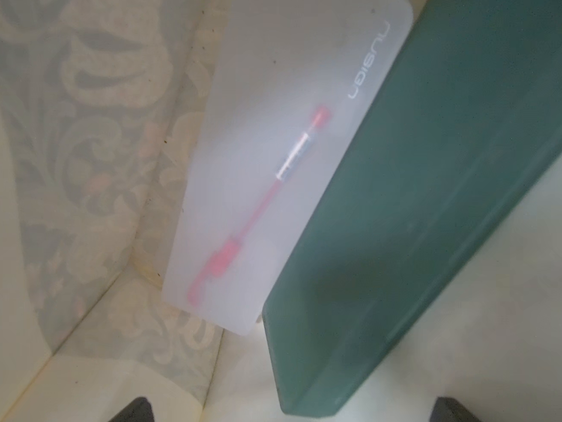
Query: Which way should you move, and how far in each direction, so you point directly at the translucent white case at <271, 150> in centimeters?
Result: 1.2 centimeters to the left and 6.2 centimeters up
Query: fingertips to the translucent white case at <271, 150>, forward component along the approach axis only in centimeters?
Result: around 8.1 centimeters
